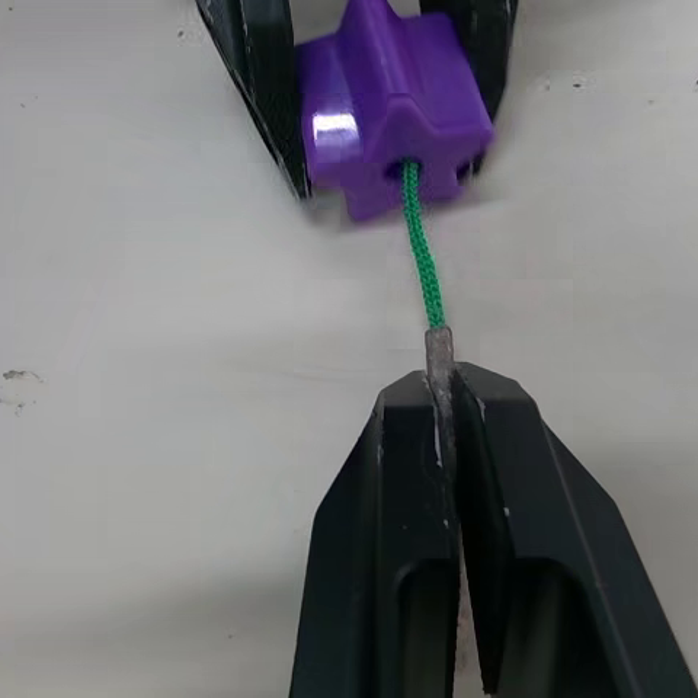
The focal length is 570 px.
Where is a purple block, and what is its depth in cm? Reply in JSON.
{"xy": [391, 95], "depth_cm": 9.0}
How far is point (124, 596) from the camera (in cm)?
9.2
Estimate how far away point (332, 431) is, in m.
0.099
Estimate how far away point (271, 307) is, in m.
0.109
